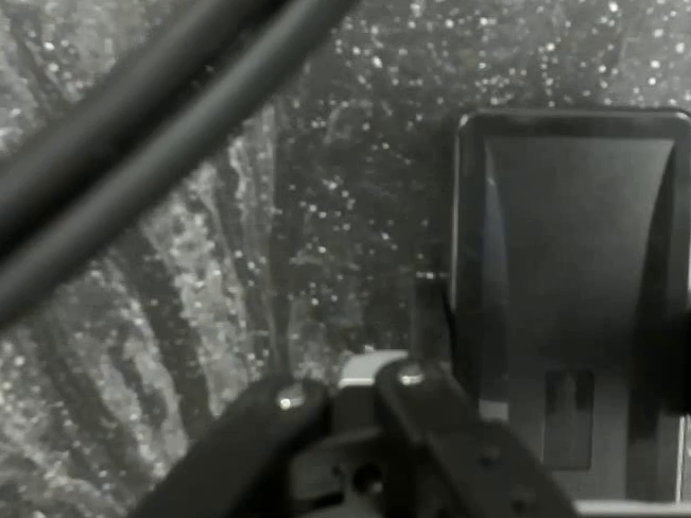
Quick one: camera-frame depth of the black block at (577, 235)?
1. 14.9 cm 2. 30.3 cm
1.
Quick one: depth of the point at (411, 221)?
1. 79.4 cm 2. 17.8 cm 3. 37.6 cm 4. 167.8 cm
2.
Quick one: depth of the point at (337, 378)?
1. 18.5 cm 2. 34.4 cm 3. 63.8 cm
1.
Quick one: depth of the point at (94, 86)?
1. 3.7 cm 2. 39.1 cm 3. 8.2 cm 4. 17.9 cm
4.
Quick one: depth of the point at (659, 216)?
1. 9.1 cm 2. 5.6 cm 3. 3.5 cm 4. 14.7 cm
4.
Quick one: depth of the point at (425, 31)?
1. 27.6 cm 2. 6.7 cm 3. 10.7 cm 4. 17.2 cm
4.
